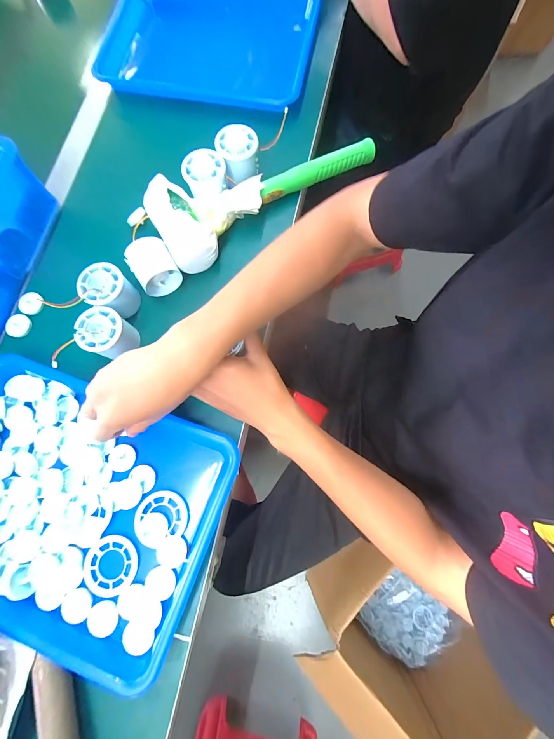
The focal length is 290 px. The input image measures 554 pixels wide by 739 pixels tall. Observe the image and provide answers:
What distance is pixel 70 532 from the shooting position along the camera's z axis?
1.057 feet

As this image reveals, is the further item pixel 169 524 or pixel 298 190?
pixel 298 190

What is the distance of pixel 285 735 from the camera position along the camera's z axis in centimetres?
82.1

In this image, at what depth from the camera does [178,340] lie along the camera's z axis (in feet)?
0.922

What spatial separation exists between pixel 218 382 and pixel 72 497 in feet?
0.715

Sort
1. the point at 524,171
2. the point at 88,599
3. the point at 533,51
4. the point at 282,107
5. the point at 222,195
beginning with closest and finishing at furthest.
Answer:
the point at 524,171 < the point at 88,599 < the point at 222,195 < the point at 282,107 < the point at 533,51

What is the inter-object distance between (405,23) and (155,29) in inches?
19.41

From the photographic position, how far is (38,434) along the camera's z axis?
1.142 feet

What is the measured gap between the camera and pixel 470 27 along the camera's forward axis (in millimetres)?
457

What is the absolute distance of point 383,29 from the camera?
1.361 ft

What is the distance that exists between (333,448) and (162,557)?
222 millimetres

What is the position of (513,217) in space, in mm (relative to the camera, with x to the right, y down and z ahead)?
(160, -103, 196)

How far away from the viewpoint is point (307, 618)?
3.106 ft

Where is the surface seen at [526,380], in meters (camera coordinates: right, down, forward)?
(0.188, 0.008, 0.218)

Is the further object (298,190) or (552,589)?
(298,190)

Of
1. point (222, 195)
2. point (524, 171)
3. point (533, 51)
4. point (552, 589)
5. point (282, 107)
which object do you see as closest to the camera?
point (524, 171)

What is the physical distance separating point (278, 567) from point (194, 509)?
0.895 ft

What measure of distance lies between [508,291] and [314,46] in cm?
56.5

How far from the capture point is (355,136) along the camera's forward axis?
2.052 ft

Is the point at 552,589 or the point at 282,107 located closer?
the point at 552,589

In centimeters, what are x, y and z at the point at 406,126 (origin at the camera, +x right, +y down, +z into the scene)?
(26.2, -49.1, 58.6)

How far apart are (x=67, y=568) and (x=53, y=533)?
1.59 inches

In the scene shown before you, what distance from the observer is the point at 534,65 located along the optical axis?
4.572 ft
